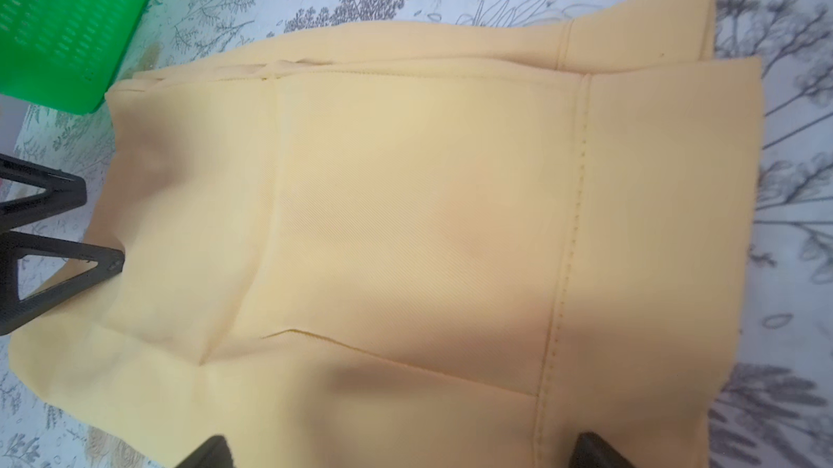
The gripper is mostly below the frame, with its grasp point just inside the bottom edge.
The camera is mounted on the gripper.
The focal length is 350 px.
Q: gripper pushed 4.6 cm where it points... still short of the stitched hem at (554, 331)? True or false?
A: False.
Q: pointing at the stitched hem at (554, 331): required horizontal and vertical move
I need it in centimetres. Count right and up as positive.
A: (4.5, 2.1)
